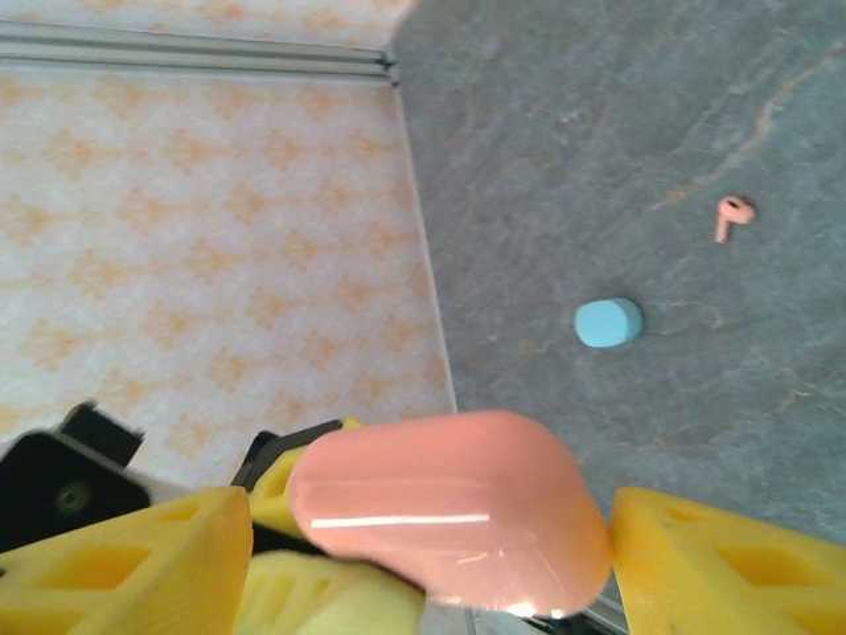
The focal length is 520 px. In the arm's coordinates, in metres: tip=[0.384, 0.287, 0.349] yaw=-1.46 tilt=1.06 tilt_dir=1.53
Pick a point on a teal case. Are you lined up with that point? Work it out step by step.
Teal case: pixel (608, 322)
Where the gripper would land, going straight down: (430, 507)
Error right in the picture ~ -0.220 m (as if seen from straight overhead; perspective puts the point's pixel right of the landing spot)
Error up in the picture ~ -0.085 m (as if seen from straight overhead; perspective puts the point's pixel above the landing spot)
Picture right, in the arm's axes = (cos(yaw), sin(yaw)) = (cos(-1.46), sin(-1.46)) = (0.111, -0.994)
Picture up, in the arm's axes = (-sin(yaw), cos(yaw)) = (0.994, 0.111)
Move = error right * picture right + error up * picture up = -0.220 * (0.111, -0.994) + (-0.085) * (0.994, 0.111) = (-0.109, 0.209) m
Goal = tip + move = (0.384, 0.287) + (-0.109, 0.209) = (0.275, 0.496) m
Length of the move = sqrt((-0.109)**2 + 0.209**2) = 0.236 m
Lined up (within 0.02 m)? 0.236 >= 0.02, so no
